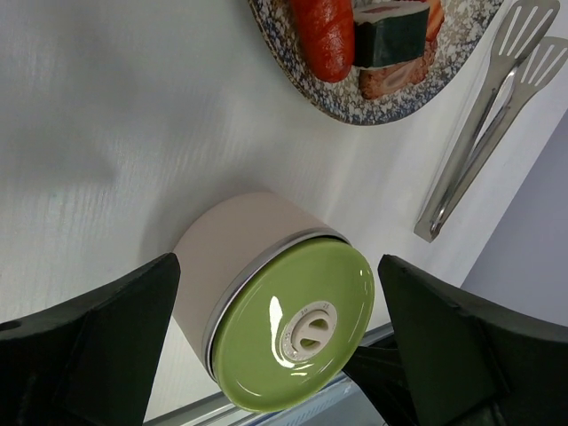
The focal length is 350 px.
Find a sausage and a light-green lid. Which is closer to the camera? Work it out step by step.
Sausage: at (324, 21), depth ≈ 16.3 cm
Light-green lid: at (322, 277), depth ≈ 20.4 cm
Compare the depths: 16.3 < 20.4
Closer to the camera: sausage
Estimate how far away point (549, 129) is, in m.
0.632
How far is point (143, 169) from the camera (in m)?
0.176
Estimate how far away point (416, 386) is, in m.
0.109
